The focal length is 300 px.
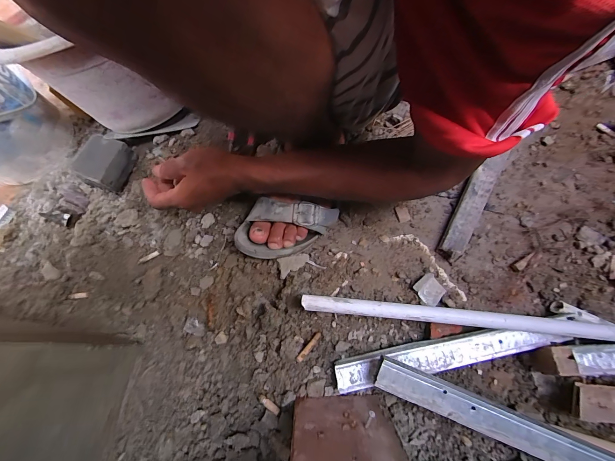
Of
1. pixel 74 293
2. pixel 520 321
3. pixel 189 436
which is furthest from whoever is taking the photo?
pixel 74 293

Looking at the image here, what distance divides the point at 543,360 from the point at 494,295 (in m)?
0.087

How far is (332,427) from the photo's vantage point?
28.4 cm

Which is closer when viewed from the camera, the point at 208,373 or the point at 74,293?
the point at 208,373

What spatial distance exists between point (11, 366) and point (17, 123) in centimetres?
44.0

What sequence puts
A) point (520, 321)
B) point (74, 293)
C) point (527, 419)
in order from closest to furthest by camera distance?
point (527, 419) < point (520, 321) < point (74, 293)

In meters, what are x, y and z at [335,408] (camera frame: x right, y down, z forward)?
(0.029, 0.189, 0.316)

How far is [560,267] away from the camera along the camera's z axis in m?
0.417

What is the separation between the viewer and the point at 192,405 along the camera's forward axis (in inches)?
15.05

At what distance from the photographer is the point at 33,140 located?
1.667 feet

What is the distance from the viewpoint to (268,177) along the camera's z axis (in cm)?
34.7

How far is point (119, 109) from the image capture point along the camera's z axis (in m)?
0.433

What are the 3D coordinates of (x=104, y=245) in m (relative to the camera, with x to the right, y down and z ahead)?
(-0.311, 0.023, 0.457)

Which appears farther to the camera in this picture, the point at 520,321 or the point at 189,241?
the point at 189,241

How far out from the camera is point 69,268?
46.7cm

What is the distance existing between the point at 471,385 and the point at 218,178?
37.9 centimetres

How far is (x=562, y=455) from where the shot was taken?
27.2 cm

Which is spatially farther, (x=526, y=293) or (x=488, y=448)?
(x=526, y=293)

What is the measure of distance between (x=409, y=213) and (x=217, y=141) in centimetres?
32.3

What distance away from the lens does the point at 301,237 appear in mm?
397

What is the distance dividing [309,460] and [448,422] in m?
0.179

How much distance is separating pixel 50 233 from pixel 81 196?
7.5 cm

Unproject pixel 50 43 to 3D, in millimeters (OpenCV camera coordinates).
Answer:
(-282, -206, 327)
